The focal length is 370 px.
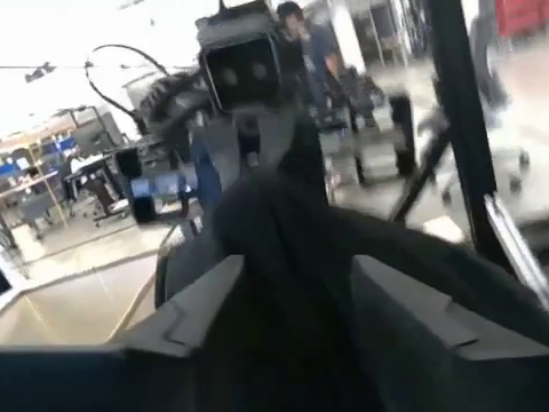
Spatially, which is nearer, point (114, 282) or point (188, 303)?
point (188, 303)

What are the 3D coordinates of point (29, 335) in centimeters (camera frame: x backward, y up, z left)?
(-56.3, -20.2, 38.1)

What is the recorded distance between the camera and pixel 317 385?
10.7 centimetres

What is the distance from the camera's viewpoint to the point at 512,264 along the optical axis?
1.667ft

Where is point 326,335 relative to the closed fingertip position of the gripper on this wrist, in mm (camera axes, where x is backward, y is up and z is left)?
(0, -19, -7)

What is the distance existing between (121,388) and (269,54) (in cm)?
21.2

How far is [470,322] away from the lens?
66 mm

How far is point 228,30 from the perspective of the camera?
0.217 m

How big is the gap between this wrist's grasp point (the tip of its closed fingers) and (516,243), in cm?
51.7

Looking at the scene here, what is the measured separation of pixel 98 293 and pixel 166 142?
44.5 cm

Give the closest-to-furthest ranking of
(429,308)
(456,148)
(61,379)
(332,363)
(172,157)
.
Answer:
(61,379) → (429,308) → (332,363) → (172,157) → (456,148)

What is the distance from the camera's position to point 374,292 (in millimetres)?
87

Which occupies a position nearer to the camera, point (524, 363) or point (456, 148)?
point (524, 363)

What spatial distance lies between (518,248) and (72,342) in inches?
27.62

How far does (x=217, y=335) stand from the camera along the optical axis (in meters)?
0.068

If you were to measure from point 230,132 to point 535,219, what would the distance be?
614 mm

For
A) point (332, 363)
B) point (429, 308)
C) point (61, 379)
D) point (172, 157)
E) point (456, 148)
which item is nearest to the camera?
point (61, 379)

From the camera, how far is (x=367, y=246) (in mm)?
128

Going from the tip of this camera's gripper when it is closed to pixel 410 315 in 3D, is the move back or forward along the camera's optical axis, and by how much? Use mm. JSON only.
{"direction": "back", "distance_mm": 38}

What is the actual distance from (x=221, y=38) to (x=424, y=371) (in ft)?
0.665

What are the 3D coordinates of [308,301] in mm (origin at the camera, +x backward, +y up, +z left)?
(-114, -29, -10)

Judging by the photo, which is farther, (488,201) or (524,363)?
(488,201)

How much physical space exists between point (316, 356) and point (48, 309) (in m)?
0.632

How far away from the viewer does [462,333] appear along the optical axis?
0.203 ft

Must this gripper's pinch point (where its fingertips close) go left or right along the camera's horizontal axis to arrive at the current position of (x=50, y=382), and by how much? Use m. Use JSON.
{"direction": "left", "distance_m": 0.029}

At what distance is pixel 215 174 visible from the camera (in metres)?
0.216

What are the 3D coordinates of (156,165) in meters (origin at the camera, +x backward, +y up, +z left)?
(-0.232, 0.025, 0.074)
